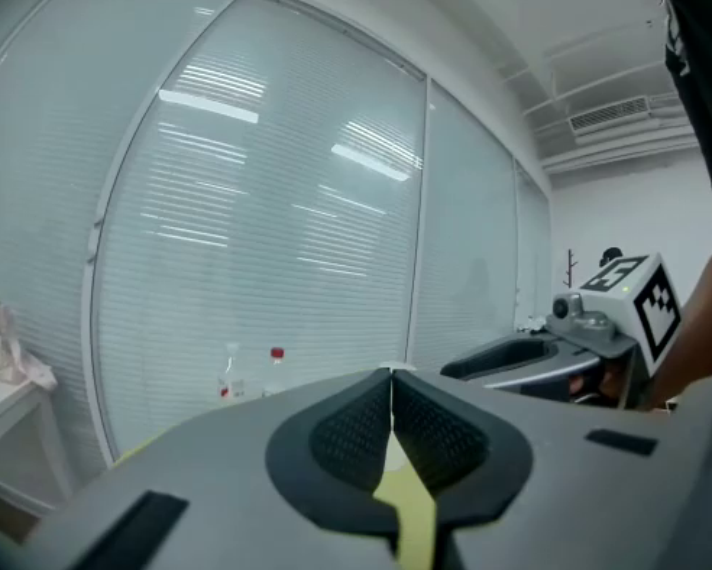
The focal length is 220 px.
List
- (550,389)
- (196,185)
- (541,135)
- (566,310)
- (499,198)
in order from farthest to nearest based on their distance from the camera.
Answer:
(541,135) → (499,198) → (196,185) → (566,310) → (550,389)

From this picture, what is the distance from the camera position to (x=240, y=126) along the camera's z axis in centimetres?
57.7

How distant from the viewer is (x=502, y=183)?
1.324 meters

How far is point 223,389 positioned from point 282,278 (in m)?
0.359

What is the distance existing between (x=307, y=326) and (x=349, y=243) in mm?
326

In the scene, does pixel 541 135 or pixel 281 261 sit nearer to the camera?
pixel 281 261

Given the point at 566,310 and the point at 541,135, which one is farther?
the point at 541,135

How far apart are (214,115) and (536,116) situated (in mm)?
3249

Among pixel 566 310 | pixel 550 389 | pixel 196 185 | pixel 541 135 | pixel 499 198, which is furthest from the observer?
pixel 541 135

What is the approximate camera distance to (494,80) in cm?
134.5

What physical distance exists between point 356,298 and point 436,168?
78.5 cm

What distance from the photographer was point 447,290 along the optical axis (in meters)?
1.035

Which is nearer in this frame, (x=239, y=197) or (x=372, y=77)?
(x=239, y=197)

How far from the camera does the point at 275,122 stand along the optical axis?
0.627 meters

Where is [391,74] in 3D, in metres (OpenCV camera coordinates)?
(0.149, -1.096, 0.827)

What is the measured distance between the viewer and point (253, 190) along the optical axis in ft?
2.057

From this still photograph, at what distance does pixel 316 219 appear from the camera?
2.392 feet

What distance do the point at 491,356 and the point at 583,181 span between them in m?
3.342

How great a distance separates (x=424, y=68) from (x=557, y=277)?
2.516m

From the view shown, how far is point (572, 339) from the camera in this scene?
0.393ft

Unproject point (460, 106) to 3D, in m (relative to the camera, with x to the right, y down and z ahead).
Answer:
(0.687, -1.223, 1.089)

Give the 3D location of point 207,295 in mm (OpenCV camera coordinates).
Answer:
(-432, 38, 591)

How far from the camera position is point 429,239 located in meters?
0.963
